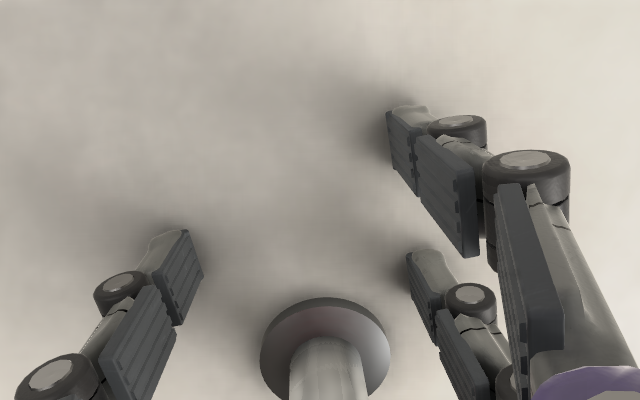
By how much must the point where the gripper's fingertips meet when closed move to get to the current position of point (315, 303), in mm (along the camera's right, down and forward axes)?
(6, 21, 24)

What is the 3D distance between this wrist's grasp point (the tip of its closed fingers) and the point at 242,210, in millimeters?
28

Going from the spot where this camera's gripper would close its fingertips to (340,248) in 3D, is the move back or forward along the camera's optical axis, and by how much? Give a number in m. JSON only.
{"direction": "forward", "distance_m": 0.020}

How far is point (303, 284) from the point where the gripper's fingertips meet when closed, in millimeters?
29

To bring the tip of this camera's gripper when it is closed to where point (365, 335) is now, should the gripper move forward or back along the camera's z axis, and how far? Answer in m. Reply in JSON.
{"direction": "forward", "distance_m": 0.026}

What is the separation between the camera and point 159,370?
11.8 cm

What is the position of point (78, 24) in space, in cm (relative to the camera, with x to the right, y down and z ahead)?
(-7.2, -5.3, 13.4)

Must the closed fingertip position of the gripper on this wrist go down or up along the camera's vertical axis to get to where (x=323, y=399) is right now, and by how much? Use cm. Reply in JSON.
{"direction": "down", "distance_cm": 4.5}

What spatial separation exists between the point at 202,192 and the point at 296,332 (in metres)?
0.063

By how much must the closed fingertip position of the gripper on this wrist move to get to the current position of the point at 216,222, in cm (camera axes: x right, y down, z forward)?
(-3.0, -1.0, 1.4)

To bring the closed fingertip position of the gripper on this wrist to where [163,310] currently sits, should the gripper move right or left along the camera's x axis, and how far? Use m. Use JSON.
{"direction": "left", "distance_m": 0.037}

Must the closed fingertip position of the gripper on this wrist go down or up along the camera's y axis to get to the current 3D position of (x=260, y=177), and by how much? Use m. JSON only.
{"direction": "up", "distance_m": 0.026}

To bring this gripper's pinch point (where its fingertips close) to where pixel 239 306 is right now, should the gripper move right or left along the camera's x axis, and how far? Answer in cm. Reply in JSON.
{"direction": "left", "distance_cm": 2.4}

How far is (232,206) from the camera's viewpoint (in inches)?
6.21

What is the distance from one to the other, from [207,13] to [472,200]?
9.7 cm

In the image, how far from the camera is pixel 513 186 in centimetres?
7.5

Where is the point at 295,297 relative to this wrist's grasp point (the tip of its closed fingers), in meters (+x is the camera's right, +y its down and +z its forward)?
(-0.002, 0.019, 0.027)

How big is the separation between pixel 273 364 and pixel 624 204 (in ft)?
0.475

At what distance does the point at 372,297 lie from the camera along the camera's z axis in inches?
6.86

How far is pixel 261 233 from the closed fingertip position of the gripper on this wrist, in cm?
2.2
